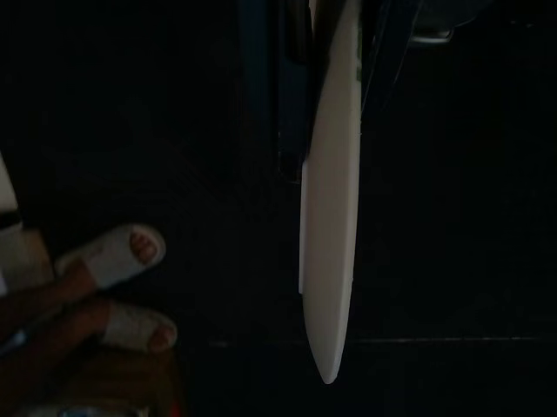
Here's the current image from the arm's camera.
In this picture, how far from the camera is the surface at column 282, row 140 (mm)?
approx. 80 mm
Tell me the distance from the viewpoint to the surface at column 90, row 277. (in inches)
approx. 27.1 in
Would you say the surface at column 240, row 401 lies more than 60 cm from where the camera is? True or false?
true
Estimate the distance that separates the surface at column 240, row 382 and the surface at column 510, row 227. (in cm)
approx. 66.4 cm
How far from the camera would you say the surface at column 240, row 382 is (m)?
approx. 0.815 m
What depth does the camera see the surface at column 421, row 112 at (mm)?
approx. 577 mm
